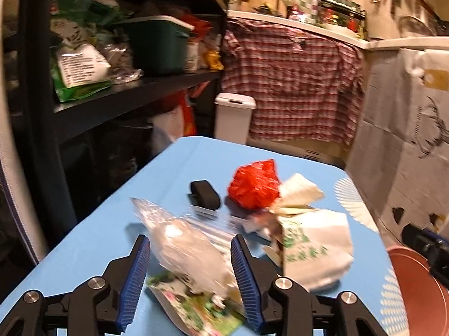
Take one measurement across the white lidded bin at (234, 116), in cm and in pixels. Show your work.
Physical span ≈ 17.4 cm
Edge pixels: (215, 114), (250, 121)
Span in the image = √((250 - 215)² + (121 - 114)²) = 36 px
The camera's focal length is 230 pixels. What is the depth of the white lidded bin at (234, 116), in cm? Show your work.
Distance = focal length · physical span / span in the image = 230 · 17.4 / 36 = 111.2 cm
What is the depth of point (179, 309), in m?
0.180
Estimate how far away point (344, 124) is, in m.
1.046
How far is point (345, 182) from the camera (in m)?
0.463
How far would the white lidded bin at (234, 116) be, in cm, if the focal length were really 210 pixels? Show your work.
Distance = focal length · physical span / span in the image = 210 · 17.4 / 36 = 101.5 cm
